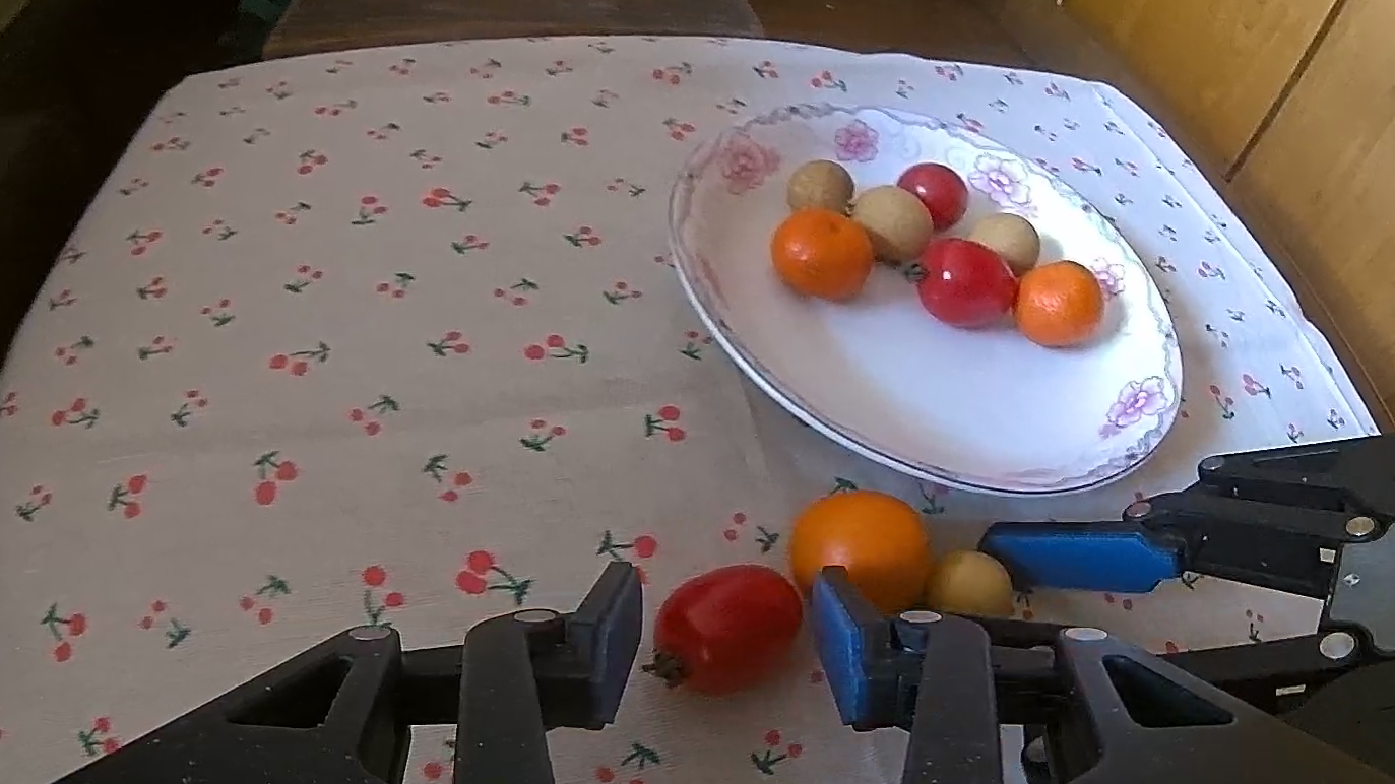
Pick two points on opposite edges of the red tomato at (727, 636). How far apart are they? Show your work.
True size ≈ 2.9 cm
Opposite edges: (726, 694), (730, 567)
Apparent size = √((730 − 726)² + (694 − 567)²) = 127 px
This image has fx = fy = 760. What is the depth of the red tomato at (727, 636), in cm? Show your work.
Depth = focal length × true size ÷ apparent size = 760 × 2.9 ÷ 127 = 17.4 cm
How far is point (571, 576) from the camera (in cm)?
18.4
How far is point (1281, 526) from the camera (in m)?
0.14
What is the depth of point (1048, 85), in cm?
40.6
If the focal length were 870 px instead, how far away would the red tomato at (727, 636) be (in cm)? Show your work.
Depth = focal length × true size ÷ apparent size = 870 × 2.9 ÷ 127 = 19.9 cm
